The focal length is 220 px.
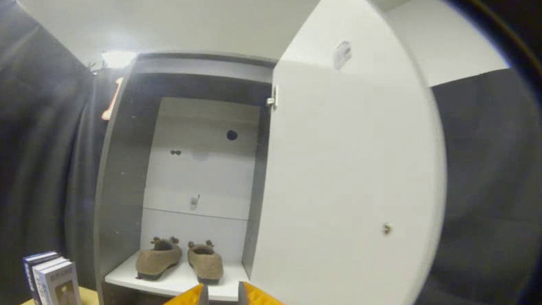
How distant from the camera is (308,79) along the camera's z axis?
35.0 centimetres

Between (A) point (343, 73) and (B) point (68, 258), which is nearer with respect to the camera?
(A) point (343, 73)

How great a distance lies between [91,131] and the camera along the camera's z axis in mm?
868

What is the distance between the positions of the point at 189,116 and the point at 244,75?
32.1 centimetres

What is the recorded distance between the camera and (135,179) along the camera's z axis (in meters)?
0.559

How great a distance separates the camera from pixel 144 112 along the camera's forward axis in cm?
59.6

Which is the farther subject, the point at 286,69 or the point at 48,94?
the point at 48,94

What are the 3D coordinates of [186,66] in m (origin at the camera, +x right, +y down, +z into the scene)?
(-0.197, -0.263, 0.513)

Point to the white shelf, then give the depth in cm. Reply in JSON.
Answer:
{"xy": [165, 281], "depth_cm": 38.0}

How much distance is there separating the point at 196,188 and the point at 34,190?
0.783 meters

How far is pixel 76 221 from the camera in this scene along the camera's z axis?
702 millimetres

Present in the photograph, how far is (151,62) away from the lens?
19.39 inches

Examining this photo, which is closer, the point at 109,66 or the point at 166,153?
the point at 166,153

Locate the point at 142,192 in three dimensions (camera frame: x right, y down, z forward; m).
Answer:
(-0.409, 0.134, 0.626)

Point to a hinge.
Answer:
[272, 101]

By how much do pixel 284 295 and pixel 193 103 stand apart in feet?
2.458

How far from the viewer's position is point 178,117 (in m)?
0.751

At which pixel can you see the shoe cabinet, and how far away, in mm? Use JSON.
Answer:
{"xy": [124, 168], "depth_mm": 481}

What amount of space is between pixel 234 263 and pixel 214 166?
0.371 metres

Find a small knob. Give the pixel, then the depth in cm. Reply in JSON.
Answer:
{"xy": [386, 229], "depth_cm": 15.2}

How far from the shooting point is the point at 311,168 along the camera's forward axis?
0.997 feet
